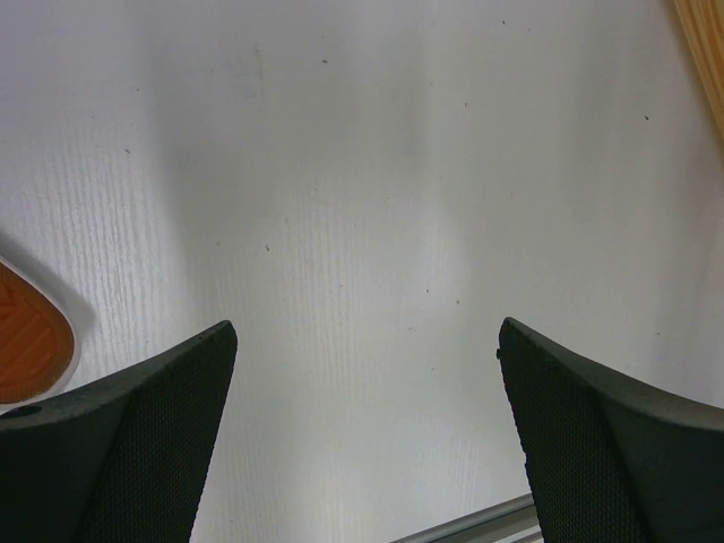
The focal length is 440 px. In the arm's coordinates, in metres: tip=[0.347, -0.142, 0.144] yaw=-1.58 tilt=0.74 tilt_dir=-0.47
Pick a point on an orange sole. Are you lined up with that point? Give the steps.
Orange sole: at (36, 334)
Where the gripper would land if lowered vertically: (282, 258)
Gap right in the image ≈ -0.121 m
Gap up in the image ≈ -0.021 m
Image right, in the arm's axes = (cos(yaw), sin(yaw)) = (cos(-1.58), sin(-1.58)) = (-0.009, -1.000)
Image up, in the arm's axes = (-sin(yaw), cos(yaw)) = (1.000, -0.009)
Move = gap right × image right + gap up × image up = -0.121 × (-0.009, -1.000) + (-0.021) × (1.000, -0.009) = (-0.020, 0.121) m
Target = tip + move = (0.347, -0.142) + (-0.020, 0.121) = (0.327, -0.021) m
Distance to move = √((-0.020)² + 0.121²) = 0.123 m
Lined up (within 0.02 m)? 0.123 ≥ 0.02, so no
